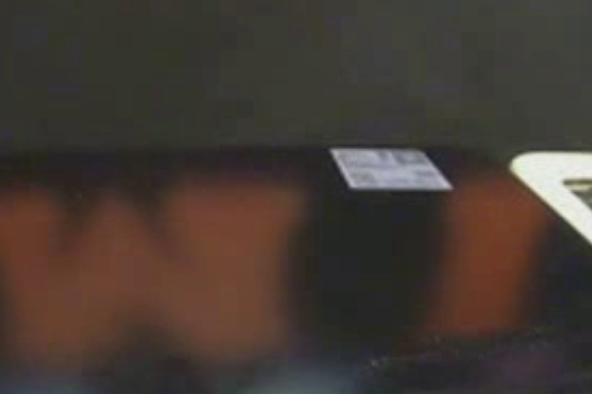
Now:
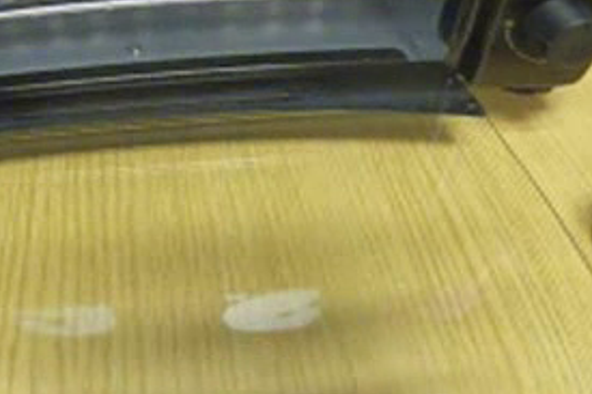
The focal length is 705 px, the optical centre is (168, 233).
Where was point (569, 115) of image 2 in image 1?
out of view
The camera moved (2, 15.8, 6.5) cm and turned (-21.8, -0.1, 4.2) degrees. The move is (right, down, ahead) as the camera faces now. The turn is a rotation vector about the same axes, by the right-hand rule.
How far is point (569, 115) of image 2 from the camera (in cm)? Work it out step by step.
Same point in image 1: out of view, so can't triangulate
Depth by eye ~ 29.5 cm
